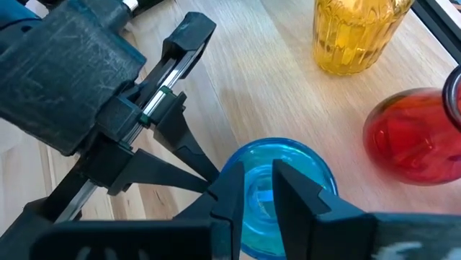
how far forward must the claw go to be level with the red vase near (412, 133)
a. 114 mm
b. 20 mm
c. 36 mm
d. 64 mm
c

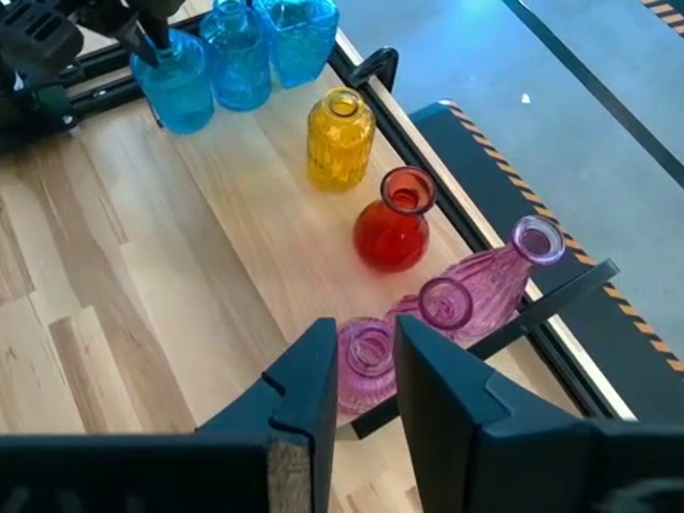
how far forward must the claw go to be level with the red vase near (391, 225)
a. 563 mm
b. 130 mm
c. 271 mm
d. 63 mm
c

